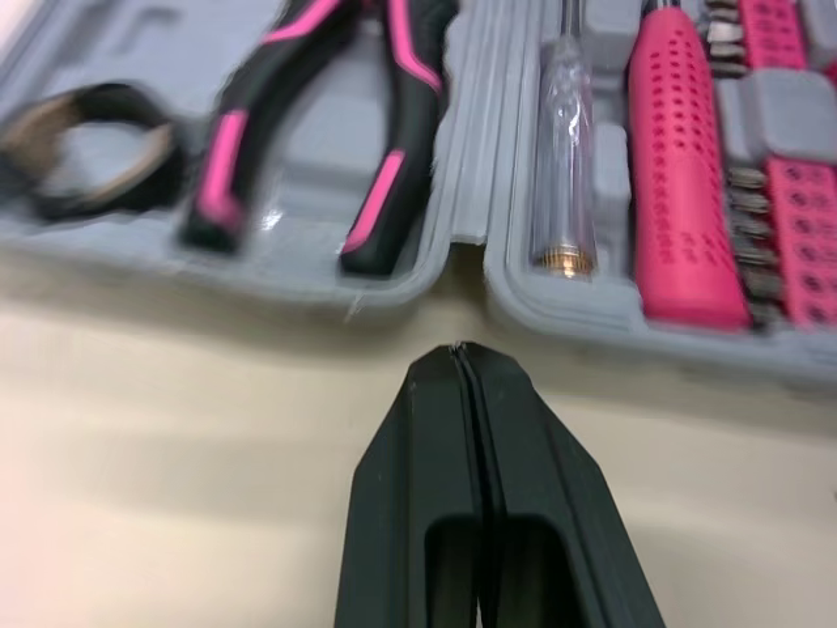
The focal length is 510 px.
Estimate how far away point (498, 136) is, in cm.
12.2
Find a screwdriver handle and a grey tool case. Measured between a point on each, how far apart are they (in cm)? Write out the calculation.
Screwdriver handle: at (687, 278), depth ≈ 10.8 cm
Grey tool case: at (175, 46), depth ≈ 13.8 cm
Gap across the image ≈ 13.9 cm
Depth gap = 13.8 − 10.8 = 3.0 cm
Distance = √(gap across the image² + depth gap²) = √(13.9² + 3.0²) = 14.2 cm
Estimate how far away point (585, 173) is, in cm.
11.6
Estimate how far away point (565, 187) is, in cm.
11.4
